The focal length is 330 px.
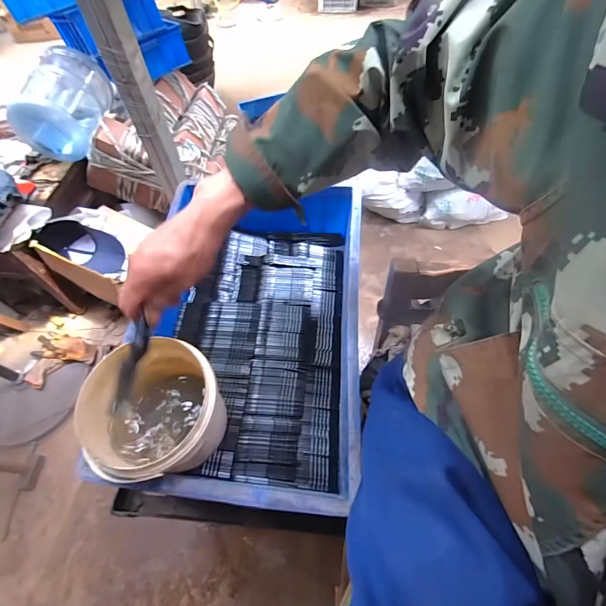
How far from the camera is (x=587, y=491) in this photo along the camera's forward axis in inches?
7.47

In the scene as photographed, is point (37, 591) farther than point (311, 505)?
Yes

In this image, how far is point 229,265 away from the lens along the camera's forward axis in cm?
67.7

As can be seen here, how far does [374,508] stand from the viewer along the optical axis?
0.941ft

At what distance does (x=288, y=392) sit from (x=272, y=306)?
16.0cm

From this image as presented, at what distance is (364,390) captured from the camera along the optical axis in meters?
0.544

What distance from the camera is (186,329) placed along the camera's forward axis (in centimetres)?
59.3

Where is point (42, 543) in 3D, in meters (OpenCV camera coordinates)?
(-0.831, 0.763, 1.027)

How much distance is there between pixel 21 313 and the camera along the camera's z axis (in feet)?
4.788

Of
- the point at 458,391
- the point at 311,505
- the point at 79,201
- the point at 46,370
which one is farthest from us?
the point at 79,201

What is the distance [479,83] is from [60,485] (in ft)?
4.942

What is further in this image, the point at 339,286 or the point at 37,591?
the point at 37,591

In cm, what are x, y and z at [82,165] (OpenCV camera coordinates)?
(-98.0, -60.9, 138.5)

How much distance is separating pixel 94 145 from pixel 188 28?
1.092 m

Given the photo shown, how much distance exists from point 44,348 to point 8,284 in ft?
1.387

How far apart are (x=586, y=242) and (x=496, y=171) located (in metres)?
0.091

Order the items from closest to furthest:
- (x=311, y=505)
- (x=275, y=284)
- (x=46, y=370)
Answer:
(x=311, y=505) < (x=275, y=284) < (x=46, y=370)

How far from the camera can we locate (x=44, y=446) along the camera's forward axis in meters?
1.151

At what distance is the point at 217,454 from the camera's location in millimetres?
489

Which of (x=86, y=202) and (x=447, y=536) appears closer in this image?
(x=447, y=536)

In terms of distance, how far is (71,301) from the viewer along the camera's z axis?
140.9 centimetres

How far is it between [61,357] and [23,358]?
206 millimetres

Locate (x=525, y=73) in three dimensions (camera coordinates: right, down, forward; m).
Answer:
(0.125, -0.129, 0.190)
